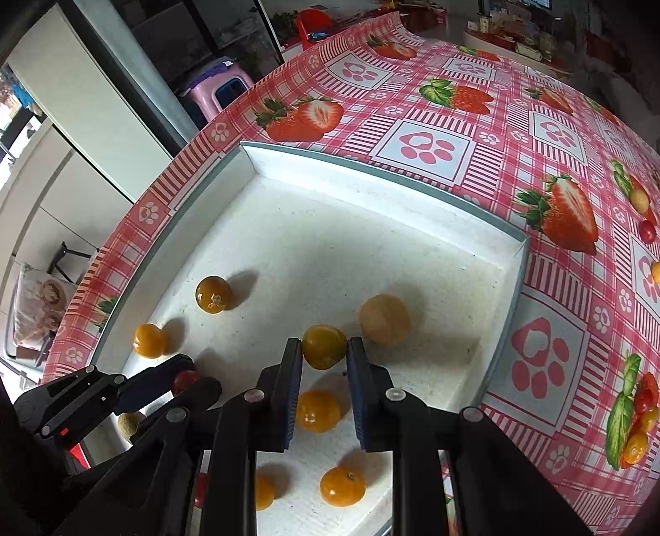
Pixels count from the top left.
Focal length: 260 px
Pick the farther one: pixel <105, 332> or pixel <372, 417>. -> Pixel <105, 332>.
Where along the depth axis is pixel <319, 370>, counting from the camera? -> Roughly 5.0 inches.
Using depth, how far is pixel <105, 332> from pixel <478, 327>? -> Roughly 9.7 inches.
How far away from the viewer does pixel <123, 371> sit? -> Roughly 5.9 inches.
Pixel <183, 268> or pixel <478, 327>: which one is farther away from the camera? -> Pixel <183, 268>.
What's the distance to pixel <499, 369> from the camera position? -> Roughly 4.2 inches.
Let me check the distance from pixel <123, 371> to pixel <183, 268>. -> Roughly 4.2 inches.
